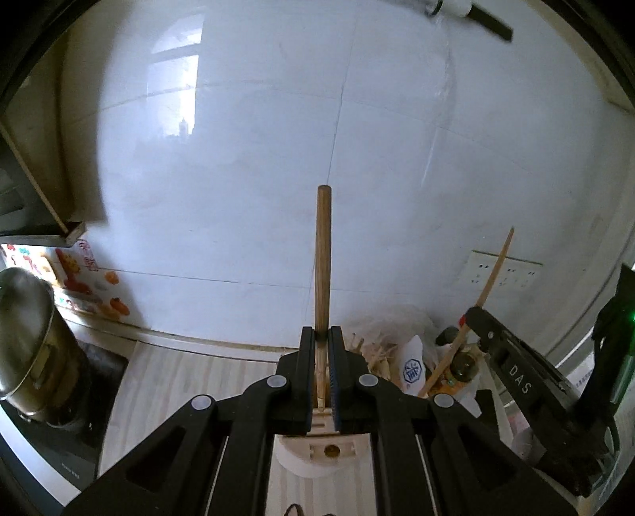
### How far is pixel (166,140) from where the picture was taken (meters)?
0.226 m

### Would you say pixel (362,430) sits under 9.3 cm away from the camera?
yes

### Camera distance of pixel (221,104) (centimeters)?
20.9 cm

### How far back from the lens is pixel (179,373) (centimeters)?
44.8 cm

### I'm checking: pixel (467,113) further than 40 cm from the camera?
no

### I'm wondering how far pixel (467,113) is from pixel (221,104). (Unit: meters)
0.294 m

